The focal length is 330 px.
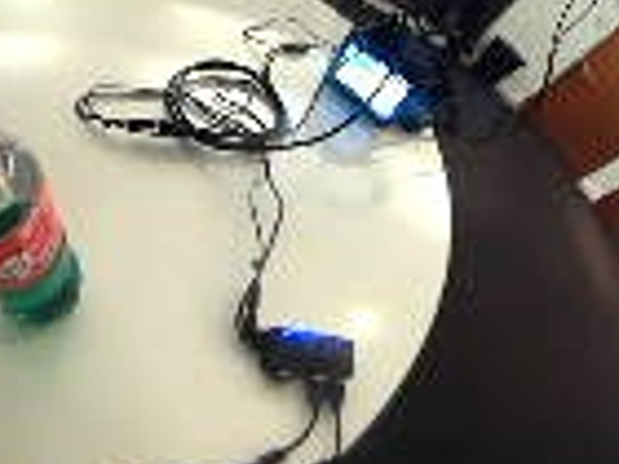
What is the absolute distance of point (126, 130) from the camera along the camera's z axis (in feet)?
1.08

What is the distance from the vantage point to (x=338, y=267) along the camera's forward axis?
1.150 feet

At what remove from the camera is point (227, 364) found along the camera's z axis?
0.26 metres

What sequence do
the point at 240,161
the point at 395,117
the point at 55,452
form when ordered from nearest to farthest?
the point at 55,452, the point at 240,161, the point at 395,117

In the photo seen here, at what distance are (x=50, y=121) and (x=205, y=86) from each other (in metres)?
0.20

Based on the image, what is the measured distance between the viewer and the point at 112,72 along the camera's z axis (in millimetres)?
383

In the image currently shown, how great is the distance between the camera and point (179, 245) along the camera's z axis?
29.7 cm

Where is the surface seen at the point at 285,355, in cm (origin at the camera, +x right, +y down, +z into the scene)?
(-1.9, 10.2, 26.3)

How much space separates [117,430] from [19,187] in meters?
0.19

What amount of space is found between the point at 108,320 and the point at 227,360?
4.21 inches

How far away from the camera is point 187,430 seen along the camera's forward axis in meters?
0.21

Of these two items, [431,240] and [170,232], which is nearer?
[170,232]

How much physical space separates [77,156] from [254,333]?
256 millimetres

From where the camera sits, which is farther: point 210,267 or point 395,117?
point 395,117

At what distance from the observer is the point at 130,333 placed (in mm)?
240

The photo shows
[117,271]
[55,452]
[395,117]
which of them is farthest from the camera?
[395,117]

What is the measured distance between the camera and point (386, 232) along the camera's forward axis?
1.336 ft

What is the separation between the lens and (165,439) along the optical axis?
205 millimetres

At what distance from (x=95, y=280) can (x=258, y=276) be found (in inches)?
5.65

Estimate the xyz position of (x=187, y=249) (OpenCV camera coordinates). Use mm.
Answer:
(-111, 13, 298)

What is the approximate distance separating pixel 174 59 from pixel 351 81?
26.5 centimetres

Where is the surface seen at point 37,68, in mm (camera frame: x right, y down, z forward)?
(-331, -239, 337)

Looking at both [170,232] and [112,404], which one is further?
[170,232]
